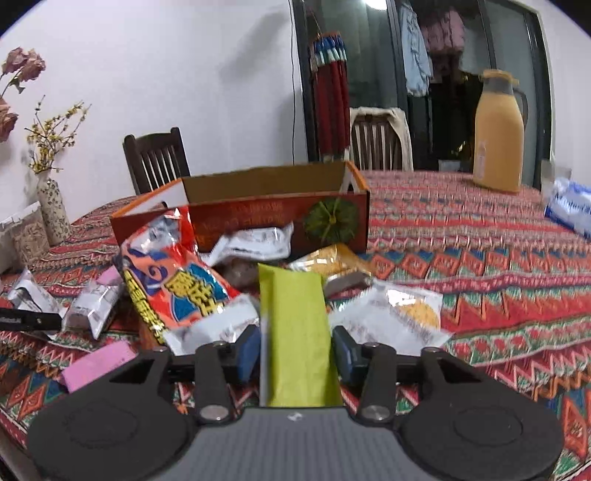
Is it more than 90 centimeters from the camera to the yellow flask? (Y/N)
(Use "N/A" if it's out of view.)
N
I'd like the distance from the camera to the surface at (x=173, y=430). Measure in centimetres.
4.7
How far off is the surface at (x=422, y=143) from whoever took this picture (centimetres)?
293.8
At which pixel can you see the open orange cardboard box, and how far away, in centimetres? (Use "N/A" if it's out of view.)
(x=259, y=218), 28.1 centimeters
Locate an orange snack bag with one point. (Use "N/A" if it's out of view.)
(x=174, y=285)
